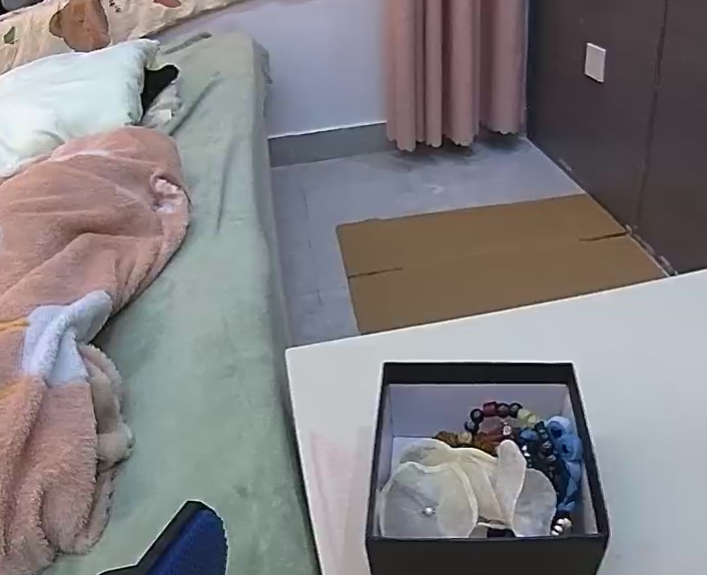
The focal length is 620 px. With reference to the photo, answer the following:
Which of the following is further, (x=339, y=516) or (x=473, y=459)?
(x=339, y=516)

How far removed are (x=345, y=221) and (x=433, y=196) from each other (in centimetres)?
25.8

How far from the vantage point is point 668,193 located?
3.942 ft

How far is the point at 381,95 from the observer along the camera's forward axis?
1.870m

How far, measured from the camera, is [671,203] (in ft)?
3.926

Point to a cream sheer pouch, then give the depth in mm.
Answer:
[469,498], 270 mm

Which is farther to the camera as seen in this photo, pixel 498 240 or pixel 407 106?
pixel 407 106

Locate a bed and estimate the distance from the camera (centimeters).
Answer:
(228,493), 34.8 centimeters

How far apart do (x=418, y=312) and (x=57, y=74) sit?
0.819 metres

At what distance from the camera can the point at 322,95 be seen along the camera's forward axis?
6.056 feet

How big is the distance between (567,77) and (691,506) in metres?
1.534

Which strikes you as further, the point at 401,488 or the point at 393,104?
the point at 393,104

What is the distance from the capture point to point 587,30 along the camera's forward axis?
1419mm

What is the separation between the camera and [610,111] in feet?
4.573

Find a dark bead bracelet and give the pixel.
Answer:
[504,415]

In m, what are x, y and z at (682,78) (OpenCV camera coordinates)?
(0.644, -0.440, 1.070)

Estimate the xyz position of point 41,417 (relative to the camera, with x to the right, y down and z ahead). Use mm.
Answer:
(-197, 75, 343)

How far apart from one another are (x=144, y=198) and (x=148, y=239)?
0.070m

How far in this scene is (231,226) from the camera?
2.130 feet

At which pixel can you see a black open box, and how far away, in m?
(484,573), 0.247 m

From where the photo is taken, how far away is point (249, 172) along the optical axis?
784 mm
